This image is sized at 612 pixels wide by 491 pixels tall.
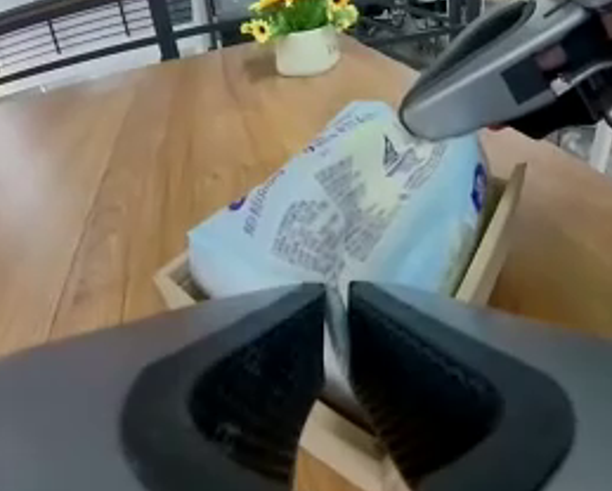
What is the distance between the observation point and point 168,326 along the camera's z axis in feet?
0.280

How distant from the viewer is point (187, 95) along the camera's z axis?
0.552 meters

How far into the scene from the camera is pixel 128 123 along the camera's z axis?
0.496 metres

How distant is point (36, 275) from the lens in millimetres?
288

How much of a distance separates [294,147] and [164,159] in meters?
0.158

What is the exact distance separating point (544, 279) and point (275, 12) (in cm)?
51.8

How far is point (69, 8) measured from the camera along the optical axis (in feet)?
2.889

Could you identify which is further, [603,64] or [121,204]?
[121,204]

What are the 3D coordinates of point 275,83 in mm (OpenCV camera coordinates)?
(-54, -259, 537)

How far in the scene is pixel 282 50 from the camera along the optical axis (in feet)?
1.721

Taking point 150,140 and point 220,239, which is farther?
point 150,140

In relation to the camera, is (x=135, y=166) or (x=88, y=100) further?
(x=88, y=100)

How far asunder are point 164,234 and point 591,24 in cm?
32.7

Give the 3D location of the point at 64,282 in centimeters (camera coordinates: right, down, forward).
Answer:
(-19.6, 4.1, 27.9)

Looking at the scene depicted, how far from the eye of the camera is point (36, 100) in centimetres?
68.8

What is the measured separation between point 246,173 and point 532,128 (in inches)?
10.36

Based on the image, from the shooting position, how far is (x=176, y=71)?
0.679m

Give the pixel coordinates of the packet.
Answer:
(343, 194)
